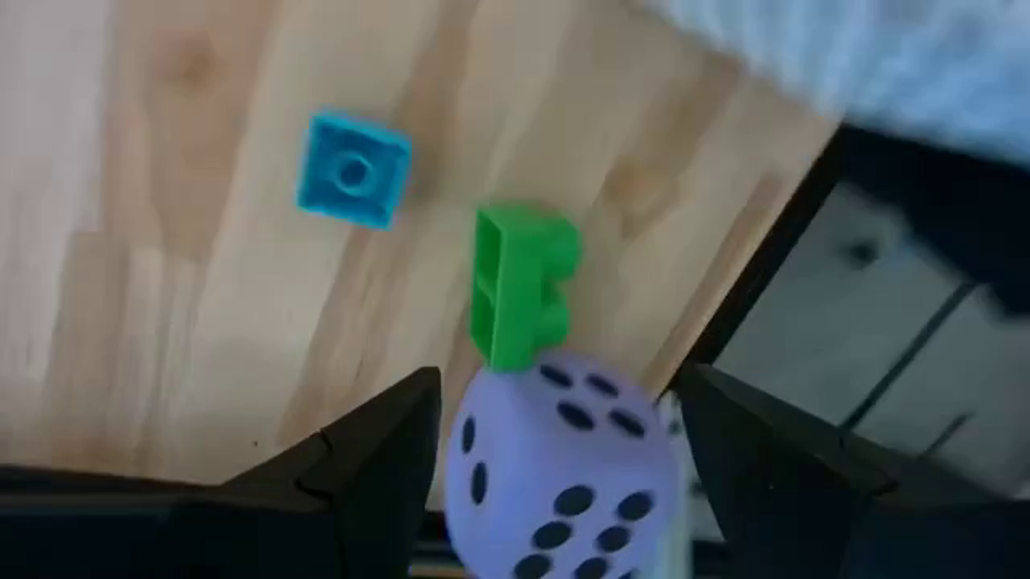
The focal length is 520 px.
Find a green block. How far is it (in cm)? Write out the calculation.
Position in the image: (519, 287)
Edges: (521, 371), (530, 206)
Size in pixels = √((530 - 521)² + (371 - 206)²) = 165 px
Physical size ≈ 6.8 cm
Depth = focal length · physical size / size in pixels = 520 · 6.8 / 165 = 21.4 cm
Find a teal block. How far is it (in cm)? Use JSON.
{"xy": [356, 166], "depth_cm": 17.4}
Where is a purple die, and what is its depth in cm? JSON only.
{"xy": [556, 473], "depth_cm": 18.6}
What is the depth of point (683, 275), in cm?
25.7
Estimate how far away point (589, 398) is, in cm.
22.4
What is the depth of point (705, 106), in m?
0.218
